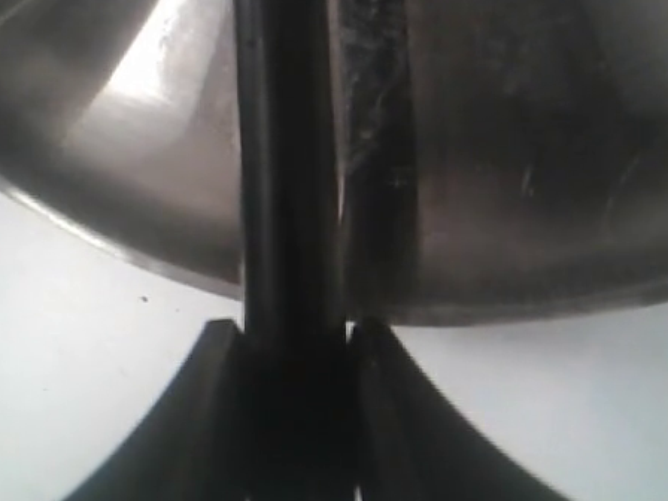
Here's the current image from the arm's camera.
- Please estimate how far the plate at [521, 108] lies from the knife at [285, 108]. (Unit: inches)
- roughly 1.9 in
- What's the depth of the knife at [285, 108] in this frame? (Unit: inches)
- roughly 3.9 in
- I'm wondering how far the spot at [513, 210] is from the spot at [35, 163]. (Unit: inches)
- roughly 3.9 in
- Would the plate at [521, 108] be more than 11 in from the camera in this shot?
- no
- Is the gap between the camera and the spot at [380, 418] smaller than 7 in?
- yes
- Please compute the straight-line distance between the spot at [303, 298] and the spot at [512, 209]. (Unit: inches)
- roughly 2.0 in
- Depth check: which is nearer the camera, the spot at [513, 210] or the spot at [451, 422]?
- the spot at [451, 422]
